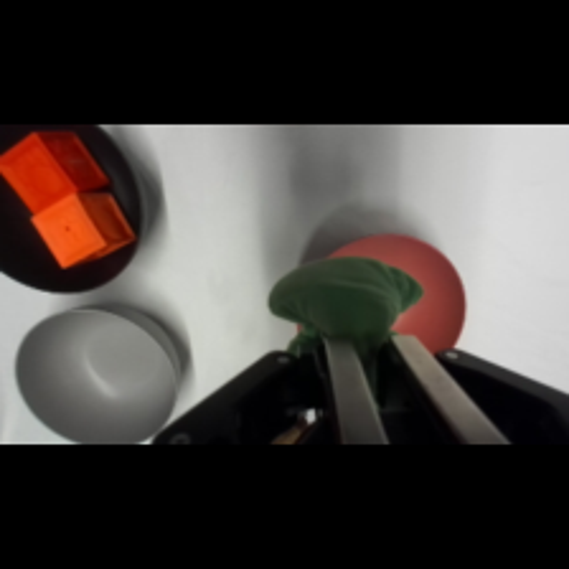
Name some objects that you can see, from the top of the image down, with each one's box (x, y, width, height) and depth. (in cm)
1. black bowl: [0, 124, 142, 171]; 31.2 cm
2. orange block: [0, 132, 109, 81]; 27.4 cm
3. orange block: [33, 193, 102, 76]; 28.8 cm
4. red bowl: [330, 234, 137, 119]; 33.3 cm
5. gray bowl: [15, 307, 165, 138]; 39.2 cm

